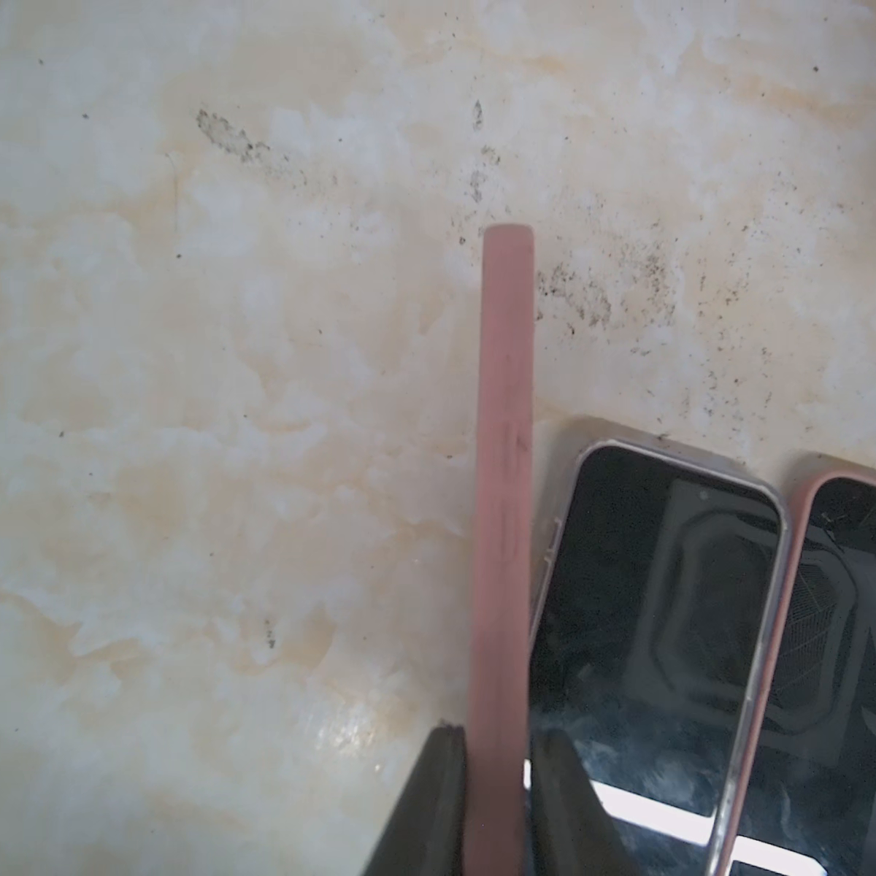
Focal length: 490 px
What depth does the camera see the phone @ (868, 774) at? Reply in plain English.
The range from the camera to the phone @ (868, 774) is 15.4 cm.
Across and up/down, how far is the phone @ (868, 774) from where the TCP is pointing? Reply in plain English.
Relative to where the gripper currently aims, the phone @ (868, 774) lies 12.2 cm right and 6.4 cm down.
